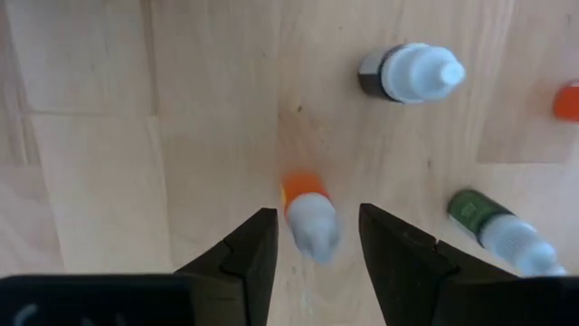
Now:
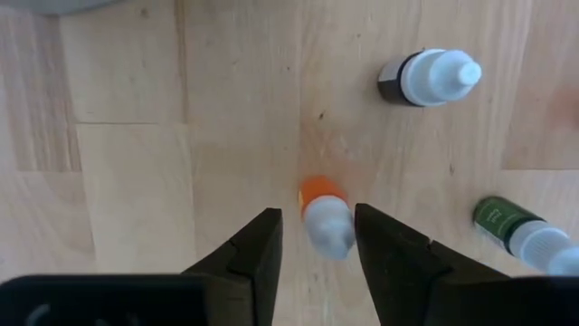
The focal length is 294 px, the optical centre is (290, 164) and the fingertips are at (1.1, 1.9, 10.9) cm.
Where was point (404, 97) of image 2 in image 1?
[385, 92]
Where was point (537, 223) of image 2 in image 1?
[508, 217]
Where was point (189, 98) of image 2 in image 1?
[158, 88]
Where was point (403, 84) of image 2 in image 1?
[384, 79]
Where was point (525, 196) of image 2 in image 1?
[497, 188]
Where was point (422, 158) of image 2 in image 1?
[401, 153]
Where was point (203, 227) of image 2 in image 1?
[177, 227]
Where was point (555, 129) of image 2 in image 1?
[529, 124]
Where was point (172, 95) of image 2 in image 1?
[139, 85]
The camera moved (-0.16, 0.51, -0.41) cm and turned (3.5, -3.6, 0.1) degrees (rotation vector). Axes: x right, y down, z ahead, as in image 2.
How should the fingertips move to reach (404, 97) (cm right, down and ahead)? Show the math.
Same point in image 1: (385, 92)
Lens distortion: small
With the camera's turn undone = (385, 92) rotated by (-3.5, 3.6, -0.1) degrees = (404, 109)
Disparity in y = 109 − 97 = 12 px
Pixels from centre = 109 − 164 = -55 px
Depth = (focal length × move down − pixels from centre × move ahead) ÷ disparity = (294 × 0.51 − (-55) × (-0.41)) ÷ 12 = (149.94 − 22.55) ÷ 12 = 127.39 ÷ 12 = 10.6 cm
Right of the camera = (x − centre x) × depth ÷ focal length = (404 − 290) × 10.6 ÷ 294 = 4.1 cm
Down from the camera = (y − centre y) × depth ÷ focal length = (97 − 164) × 10.6 ÷ 294 = -2.4 cm
From the fingertips = (right, down, depth) − fingertips = (4.1, -2.4, 10.6) − (1.1, 1.9, 10.9) = (3.0, -4.3, -0.3) cm
Between the fingers? no
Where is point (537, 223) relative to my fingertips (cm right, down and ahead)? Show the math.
Same point in image 1: (508, 217)
Lens distortion: small
With the camera's turn undone = (508, 217) rotated by (-3.5, 3.6, -0.1) degrees = (541, 239)
Disparity in y = 239 − 223 = 16 px
Pixels from centre = 239 − 164 = 75 px
Depth = (focal length × move down − pixels from centre × move ahead) ÷ disparity = (294 × 0.51 − 75 × (-0.41)) ÷ 16 = (149.94 − (-30.75)) ÷ 16 = 180.69 ÷ 16 = 11.3 cm
Right of the camera ≈ 9.7 cm
Down from the camera ≈ 2.3 cm
From the fingertips = (right, down, depth) − fingertips = (9.7, 2.3, 11.3) − (1.1, 1.9, 10.9) = (8.6, 0.4, 0.4) cm
Between the fingers? no
